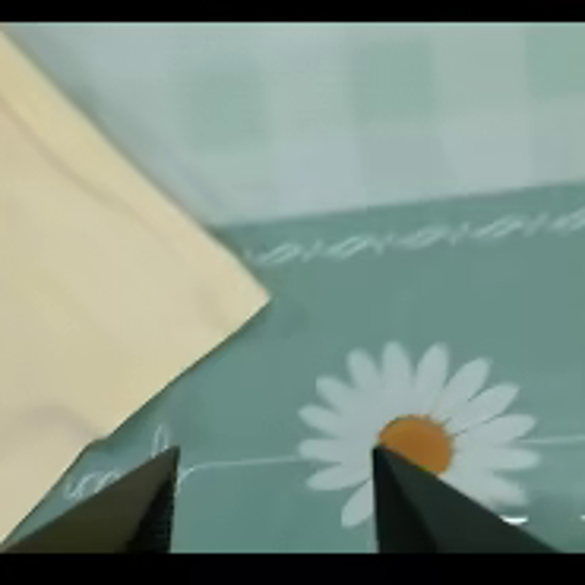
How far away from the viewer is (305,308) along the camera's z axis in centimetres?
37.0

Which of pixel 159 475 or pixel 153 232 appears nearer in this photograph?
pixel 159 475

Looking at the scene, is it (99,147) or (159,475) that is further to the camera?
(99,147)

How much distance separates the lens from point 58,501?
412 millimetres

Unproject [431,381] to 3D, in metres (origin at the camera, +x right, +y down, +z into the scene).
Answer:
(0.071, 0.045, 0.371)

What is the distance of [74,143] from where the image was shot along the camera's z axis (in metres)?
0.364

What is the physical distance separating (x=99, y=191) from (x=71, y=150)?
0.080 feet

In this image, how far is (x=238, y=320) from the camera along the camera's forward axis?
0.375 meters

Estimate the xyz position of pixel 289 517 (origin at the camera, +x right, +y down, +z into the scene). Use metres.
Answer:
(-0.002, 0.125, 0.397)

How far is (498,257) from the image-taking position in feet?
1.171

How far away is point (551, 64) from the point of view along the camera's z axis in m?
0.338

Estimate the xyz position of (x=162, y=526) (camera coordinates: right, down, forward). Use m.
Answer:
(-0.031, 0.056, 0.172)

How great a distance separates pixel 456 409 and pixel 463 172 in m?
0.119

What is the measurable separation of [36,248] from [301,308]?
5.60 inches

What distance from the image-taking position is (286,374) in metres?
0.379

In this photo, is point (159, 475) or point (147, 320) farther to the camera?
point (147, 320)

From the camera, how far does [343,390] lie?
377 millimetres

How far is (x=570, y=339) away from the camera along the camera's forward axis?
361 mm

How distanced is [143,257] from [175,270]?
0.69 inches

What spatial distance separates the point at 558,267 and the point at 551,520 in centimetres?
13.4
